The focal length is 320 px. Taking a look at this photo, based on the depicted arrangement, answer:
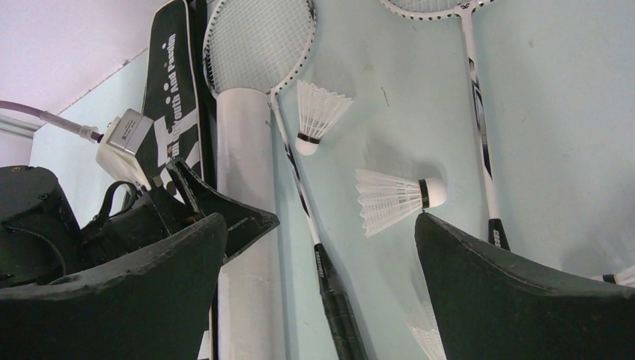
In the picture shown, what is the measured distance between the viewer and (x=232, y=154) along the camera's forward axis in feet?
1.186

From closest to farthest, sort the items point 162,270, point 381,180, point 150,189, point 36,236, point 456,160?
point 162,270
point 36,236
point 150,189
point 456,160
point 381,180

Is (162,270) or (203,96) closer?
(162,270)

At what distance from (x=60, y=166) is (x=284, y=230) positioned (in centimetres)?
61.6

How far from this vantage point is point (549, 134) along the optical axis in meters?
0.268

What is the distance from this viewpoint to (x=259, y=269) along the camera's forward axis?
0.329 m

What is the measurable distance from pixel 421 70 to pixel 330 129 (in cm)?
11.6

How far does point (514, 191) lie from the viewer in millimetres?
270

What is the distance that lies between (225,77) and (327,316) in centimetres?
36.8

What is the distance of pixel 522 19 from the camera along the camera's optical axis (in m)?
0.299

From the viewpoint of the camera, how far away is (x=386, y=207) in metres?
0.313

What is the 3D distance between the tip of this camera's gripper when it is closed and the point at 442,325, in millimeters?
66

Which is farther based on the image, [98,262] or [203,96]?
[203,96]

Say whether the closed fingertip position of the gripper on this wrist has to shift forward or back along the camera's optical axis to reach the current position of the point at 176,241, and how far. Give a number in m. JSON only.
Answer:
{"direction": "back", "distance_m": 0.044}

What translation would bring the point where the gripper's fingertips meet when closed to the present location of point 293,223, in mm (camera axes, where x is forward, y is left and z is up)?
(220, 29, -31)

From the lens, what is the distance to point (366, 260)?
0.319 meters

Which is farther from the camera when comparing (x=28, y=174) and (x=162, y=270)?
(x=28, y=174)

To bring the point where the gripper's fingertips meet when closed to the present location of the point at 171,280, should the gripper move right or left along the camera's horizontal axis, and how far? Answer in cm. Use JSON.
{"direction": "left", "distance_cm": 4.4}

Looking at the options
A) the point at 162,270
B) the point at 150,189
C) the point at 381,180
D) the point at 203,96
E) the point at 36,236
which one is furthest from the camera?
the point at 203,96

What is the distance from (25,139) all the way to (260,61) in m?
0.750

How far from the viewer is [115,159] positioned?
28.0 cm

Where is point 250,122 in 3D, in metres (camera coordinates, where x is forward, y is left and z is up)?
(0.374, 0.081, 0.067)

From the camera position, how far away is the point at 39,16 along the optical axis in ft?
1.823

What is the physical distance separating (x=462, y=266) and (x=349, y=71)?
0.322 meters

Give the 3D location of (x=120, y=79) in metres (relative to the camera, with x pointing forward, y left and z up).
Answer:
(0.651, 0.408, 0.205)

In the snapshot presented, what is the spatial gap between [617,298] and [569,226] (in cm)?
25.0

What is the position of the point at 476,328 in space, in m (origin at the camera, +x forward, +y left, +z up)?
(0.090, -0.044, -0.042)
